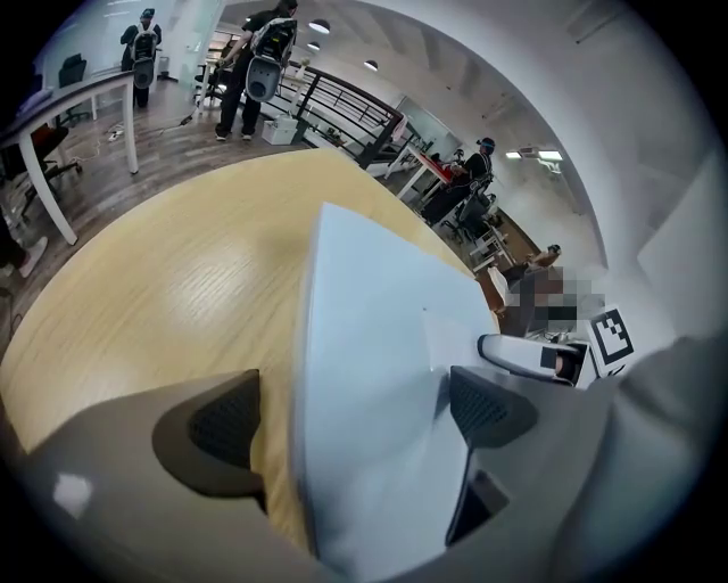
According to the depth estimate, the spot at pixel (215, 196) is twelve centimetres from the camera.
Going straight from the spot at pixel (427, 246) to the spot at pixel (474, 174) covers two hundred seventy-four centimetres.
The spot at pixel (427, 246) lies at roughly thirty-six centimetres from the camera.
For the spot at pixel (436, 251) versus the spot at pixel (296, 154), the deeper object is the spot at pixel (436, 251).
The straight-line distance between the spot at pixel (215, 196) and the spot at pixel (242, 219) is four centimetres.
